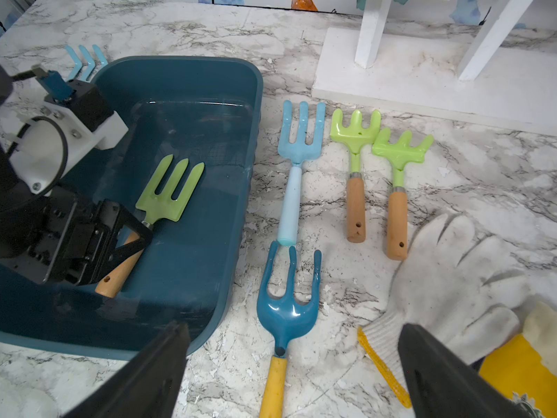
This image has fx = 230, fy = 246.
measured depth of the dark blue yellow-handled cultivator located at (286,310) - 27cm
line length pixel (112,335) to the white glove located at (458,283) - 37cm
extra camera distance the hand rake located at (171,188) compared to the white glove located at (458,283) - 8cm
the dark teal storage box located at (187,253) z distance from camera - 30cm
